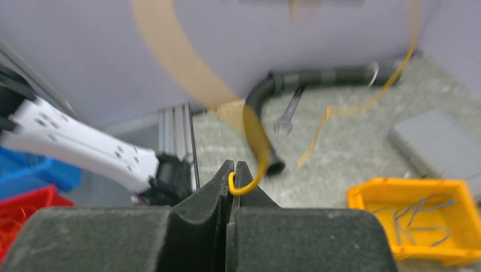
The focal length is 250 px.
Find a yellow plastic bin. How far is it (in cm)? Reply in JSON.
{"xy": [436, 234], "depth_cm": 43.2}
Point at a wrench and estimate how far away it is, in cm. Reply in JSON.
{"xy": [283, 122], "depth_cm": 63.6}
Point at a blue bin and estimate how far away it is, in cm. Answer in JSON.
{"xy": [30, 172], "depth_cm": 51.5}
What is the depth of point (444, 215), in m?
0.440
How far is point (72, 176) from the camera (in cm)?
59.7
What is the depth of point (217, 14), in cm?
54.1
